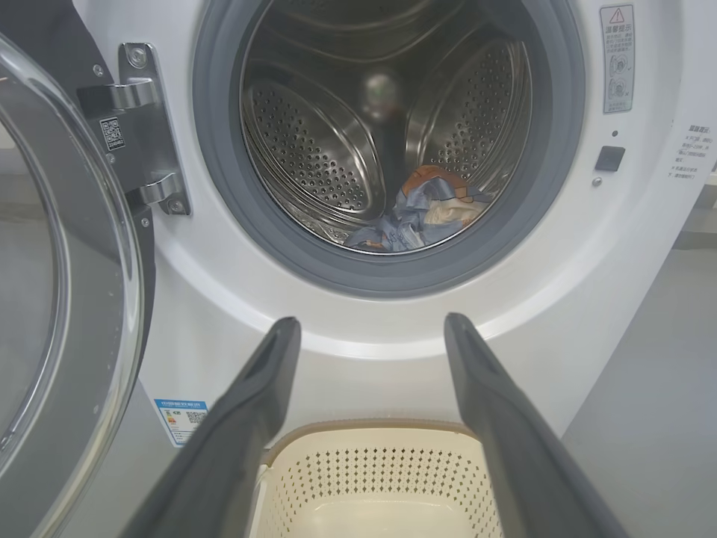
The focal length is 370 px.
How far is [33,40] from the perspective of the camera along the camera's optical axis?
0.622 feet

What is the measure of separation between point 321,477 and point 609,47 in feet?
1.79

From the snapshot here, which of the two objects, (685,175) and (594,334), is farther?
(594,334)

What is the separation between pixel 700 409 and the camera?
2.013ft

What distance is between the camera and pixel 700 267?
1.06m

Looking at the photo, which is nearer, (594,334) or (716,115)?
(716,115)

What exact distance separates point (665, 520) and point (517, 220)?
0.49 m

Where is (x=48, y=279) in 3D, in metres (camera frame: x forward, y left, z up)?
(0.222, 0.185, -0.006)

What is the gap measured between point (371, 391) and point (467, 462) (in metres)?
0.15

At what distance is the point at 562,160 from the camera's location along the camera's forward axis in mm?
308

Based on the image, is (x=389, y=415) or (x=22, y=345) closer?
(x=22, y=345)

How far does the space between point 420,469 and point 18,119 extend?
51.2 cm

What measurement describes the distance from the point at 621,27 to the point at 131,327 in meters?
0.39

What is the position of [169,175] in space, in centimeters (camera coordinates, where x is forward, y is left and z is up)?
(31.1, 15.8, 7.9)

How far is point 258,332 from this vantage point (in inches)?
15.78

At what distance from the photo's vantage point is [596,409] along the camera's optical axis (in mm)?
618

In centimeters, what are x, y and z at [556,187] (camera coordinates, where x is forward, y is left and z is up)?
(32.3, -18.4, 7.5)

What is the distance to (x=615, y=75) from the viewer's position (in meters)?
0.27

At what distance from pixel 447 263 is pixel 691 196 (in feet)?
0.77

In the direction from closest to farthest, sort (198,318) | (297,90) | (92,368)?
(92,368) → (198,318) → (297,90)

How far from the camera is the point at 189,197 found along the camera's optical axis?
334 millimetres

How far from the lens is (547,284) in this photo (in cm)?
37.8

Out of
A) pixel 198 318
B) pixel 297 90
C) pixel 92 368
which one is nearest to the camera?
pixel 92 368
